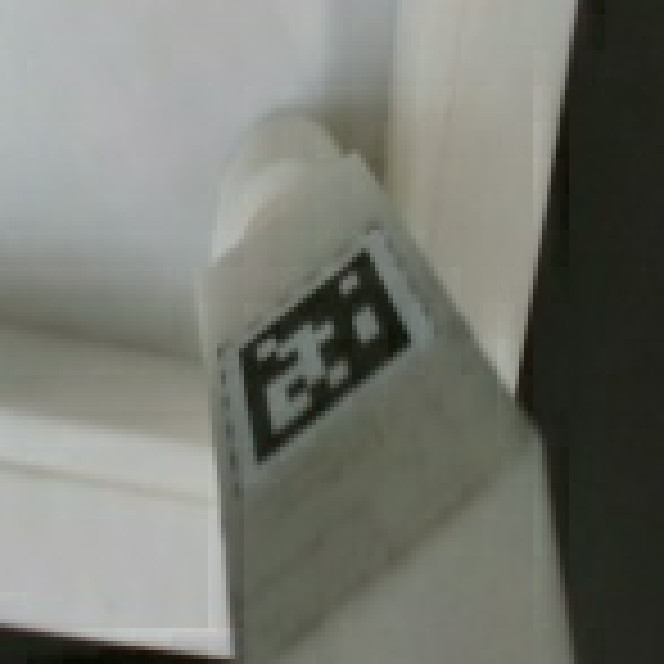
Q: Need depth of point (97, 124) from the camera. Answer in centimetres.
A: 15.1 cm.
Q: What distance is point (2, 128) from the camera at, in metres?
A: 0.149 m.
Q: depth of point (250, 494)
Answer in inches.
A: 3.1 in.
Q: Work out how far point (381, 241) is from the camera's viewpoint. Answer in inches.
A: 3.9 in.
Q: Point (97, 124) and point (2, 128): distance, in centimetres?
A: 1.9 cm.
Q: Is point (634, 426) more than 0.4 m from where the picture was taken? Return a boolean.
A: False
